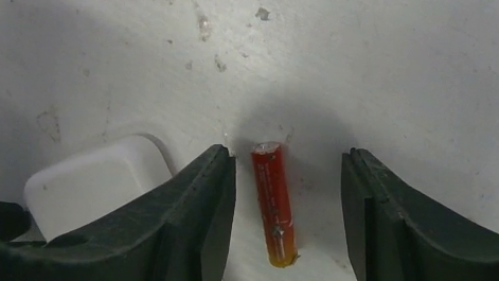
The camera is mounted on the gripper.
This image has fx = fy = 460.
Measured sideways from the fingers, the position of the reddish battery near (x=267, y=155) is 0.006 m to the left.
